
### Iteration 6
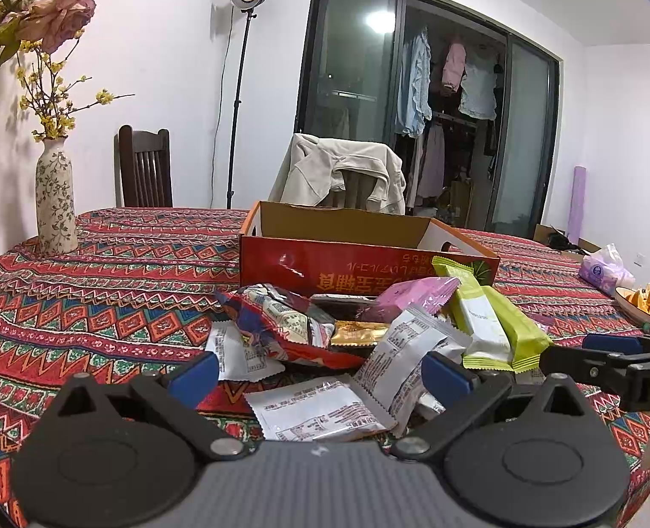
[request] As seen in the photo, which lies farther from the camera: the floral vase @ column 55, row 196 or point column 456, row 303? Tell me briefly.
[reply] The floral vase @ column 55, row 196.

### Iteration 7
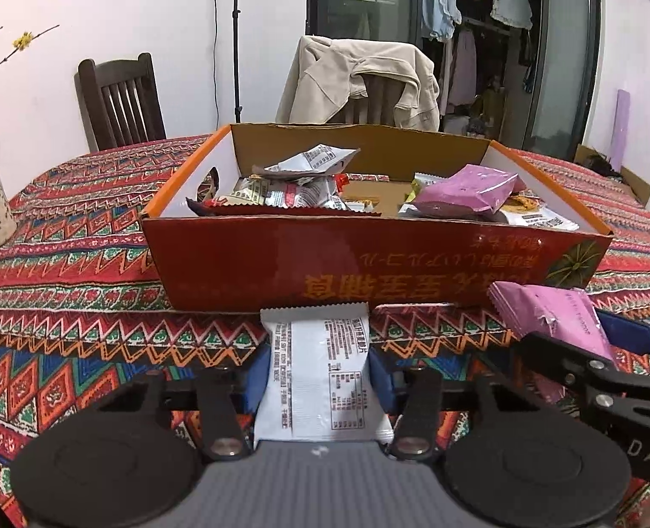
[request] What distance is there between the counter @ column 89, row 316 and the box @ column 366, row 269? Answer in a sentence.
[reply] That's roughly 193 millimeters.
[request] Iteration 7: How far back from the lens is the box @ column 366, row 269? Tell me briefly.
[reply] Approximately 174 millimeters.
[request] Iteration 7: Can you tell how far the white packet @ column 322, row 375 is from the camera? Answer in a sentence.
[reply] I'd estimate 142 millimeters.

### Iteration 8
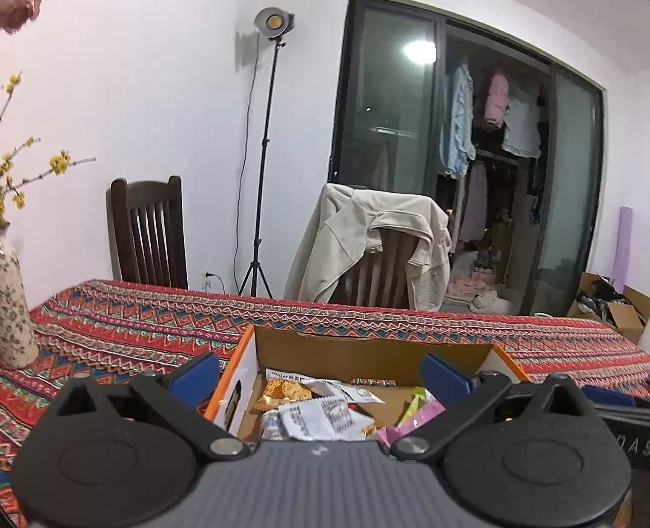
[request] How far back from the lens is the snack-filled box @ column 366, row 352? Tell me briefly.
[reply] About 380 millimeters.
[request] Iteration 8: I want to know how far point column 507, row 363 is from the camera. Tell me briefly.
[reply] Estimated at 337 millimeters.
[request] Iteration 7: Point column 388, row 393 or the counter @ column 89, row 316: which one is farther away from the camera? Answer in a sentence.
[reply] The counter @ column 89, row 316 lies farther out.
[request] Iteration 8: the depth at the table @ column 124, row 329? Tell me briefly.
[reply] Close to 430 millimeters.
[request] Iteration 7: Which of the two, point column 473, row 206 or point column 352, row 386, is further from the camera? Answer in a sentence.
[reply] Point column 473, row 206 is farther.
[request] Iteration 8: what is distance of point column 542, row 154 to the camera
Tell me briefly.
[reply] Depth: 2475 millimeters.
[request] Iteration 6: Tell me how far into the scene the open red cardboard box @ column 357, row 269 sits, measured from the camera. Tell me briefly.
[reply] Estimated at 351 millimeters.
